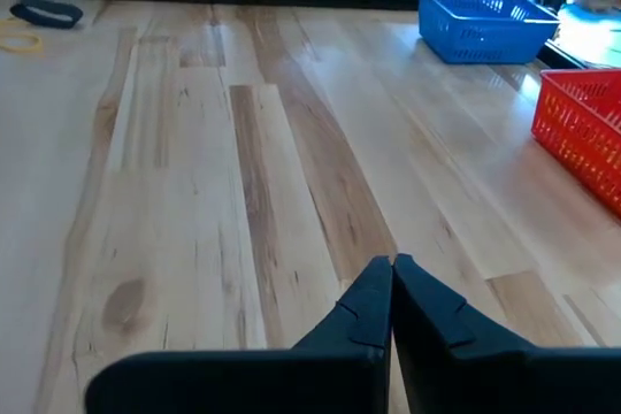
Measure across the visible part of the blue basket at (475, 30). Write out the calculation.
Real span ≈ 16.1 cm
Edges: (420, 32), (553, 32)
Apparent span = 553 − 420 = 133 px
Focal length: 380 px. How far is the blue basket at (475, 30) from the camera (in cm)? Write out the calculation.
Depth = focal length × real span / apparent span = 380 × 16.1 / 133 = 46.0 cm
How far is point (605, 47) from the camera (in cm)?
318.1
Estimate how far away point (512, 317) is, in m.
0.212
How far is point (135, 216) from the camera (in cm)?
22.5
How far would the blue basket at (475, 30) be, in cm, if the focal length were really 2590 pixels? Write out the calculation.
Depth = focal length × real span / apparent span = 2590 × 16.1 / 133 = 313.5 cm
